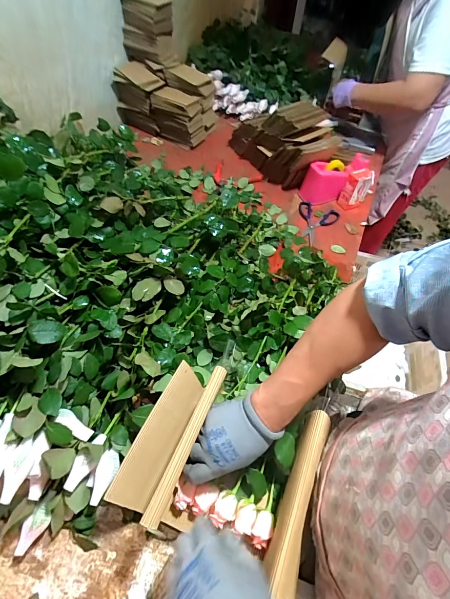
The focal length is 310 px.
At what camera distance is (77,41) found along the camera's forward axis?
0.857 metres

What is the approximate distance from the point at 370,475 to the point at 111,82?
126.3cm

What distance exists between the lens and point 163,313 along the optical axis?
60.6cm

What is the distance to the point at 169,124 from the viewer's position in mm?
1072

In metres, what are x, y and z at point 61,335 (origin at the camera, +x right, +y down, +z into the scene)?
(-0.257, 0.057, 0.489)

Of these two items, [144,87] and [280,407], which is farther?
[144,87]

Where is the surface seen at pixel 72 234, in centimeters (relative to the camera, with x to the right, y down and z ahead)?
(-30.0, -12.8, 61.1)

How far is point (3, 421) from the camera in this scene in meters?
0.447

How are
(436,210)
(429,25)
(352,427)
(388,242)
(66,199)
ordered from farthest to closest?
(436,210), (388,242), (429,25), (66,199), (352,427)

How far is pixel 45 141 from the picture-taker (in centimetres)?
63.5

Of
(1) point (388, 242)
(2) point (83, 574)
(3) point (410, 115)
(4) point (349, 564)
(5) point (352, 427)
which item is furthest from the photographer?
(1) point (388, 242)

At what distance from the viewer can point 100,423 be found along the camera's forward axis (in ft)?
1.764

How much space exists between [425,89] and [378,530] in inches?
47.24

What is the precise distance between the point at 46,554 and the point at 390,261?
0.633m

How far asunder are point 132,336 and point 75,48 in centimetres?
84.6

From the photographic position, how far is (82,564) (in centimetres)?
46.2

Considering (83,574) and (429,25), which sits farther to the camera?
(429,25)

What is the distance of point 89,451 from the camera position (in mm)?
466

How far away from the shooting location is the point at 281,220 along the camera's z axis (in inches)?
35.59

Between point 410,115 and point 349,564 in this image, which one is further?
point 410,115

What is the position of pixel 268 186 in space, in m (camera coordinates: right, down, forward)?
(0.143, -0.369, 1.012)

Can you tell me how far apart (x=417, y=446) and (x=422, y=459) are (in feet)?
0.038

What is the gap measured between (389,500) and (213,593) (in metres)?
0.178
